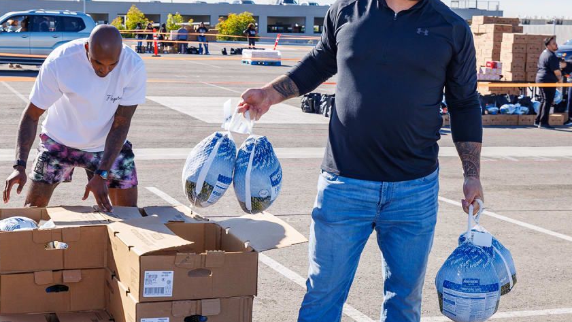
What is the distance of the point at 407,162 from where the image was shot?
3.67m

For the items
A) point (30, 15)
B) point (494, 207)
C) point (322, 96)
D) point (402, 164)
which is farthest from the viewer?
point (30, 15)

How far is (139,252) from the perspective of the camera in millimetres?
3527

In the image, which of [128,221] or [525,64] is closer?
[128,221]

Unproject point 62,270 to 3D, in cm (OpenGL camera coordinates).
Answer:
(-115, -56, -399)

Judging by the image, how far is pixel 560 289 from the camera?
6.05 m

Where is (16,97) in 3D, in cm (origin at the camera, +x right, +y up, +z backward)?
(-621, 148, -1790)

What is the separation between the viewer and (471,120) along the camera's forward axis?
376 cm

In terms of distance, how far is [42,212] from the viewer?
4391mm

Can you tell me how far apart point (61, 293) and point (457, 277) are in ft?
6.58

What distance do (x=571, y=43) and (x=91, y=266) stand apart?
29.3 m

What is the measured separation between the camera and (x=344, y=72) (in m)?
3.68

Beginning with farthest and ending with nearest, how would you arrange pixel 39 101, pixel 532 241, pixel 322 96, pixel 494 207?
pixel 322 96, pixel 494 207, pixel 532 241, pixel 39 101

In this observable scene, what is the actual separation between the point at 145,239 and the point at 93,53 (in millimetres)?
1403

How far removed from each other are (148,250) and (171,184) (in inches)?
231

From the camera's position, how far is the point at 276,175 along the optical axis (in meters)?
4.02

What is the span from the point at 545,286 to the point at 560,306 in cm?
42

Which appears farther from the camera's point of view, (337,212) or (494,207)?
(494,207)

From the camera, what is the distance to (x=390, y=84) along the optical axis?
3.57 m

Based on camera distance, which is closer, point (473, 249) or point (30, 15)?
point (473, 249)

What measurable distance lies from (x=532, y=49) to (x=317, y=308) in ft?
54.1

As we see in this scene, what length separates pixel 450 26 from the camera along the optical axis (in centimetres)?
355

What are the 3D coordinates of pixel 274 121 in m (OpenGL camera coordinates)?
(-0.23, 0.79, -15.56)
